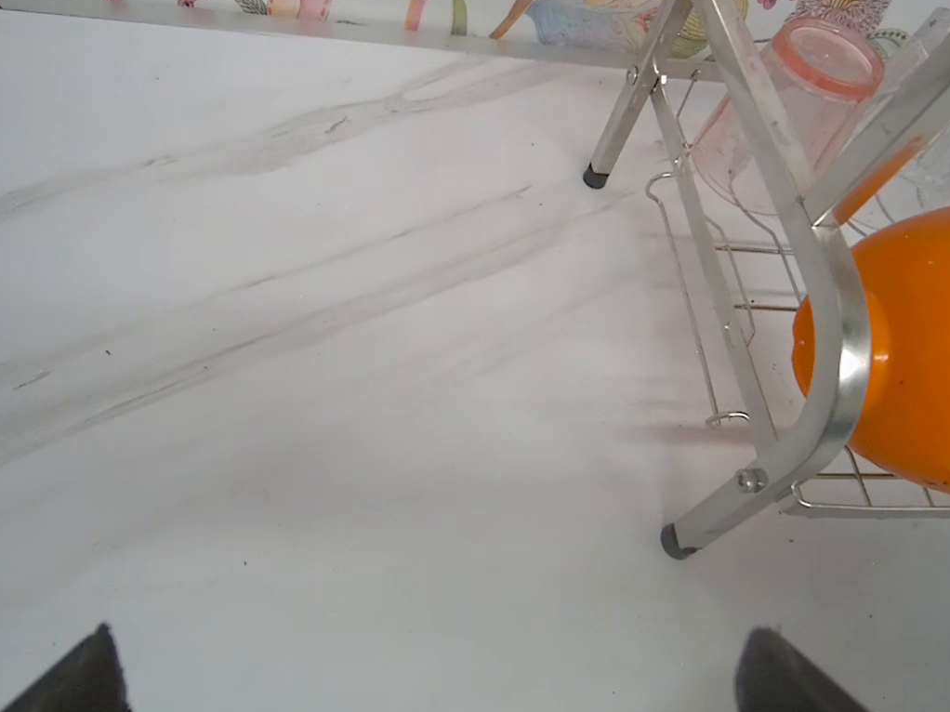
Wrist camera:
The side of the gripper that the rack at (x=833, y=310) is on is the right.
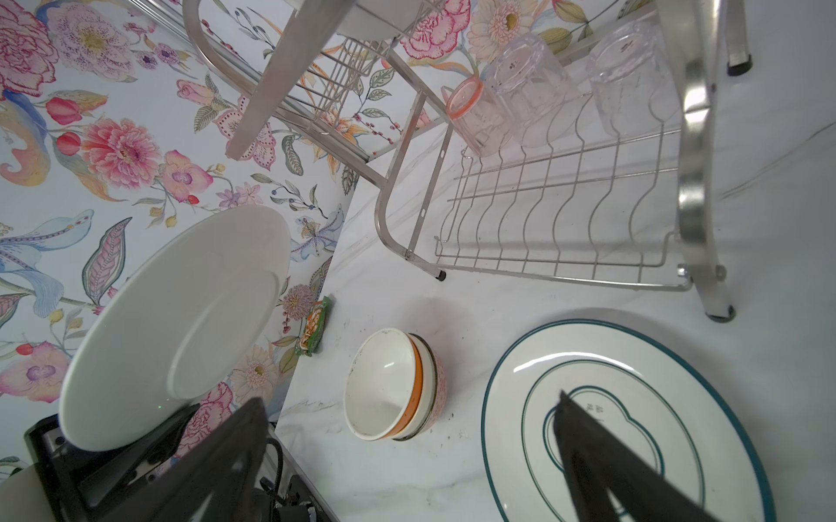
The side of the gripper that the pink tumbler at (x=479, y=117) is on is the right.
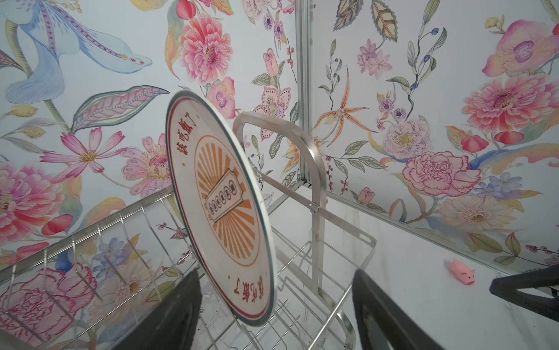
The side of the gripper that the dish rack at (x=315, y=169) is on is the right.
